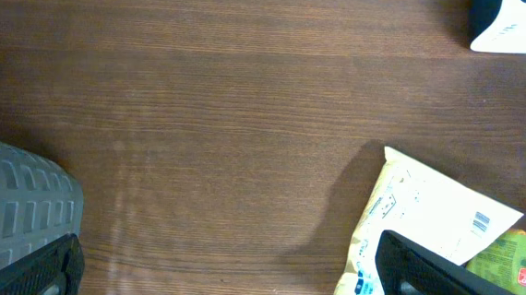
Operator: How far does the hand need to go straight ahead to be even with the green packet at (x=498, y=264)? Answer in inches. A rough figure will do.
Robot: About 5 in
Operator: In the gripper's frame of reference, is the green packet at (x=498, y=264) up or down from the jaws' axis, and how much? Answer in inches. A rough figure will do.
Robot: Down: 6 in
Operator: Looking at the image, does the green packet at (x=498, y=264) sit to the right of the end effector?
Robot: Yes
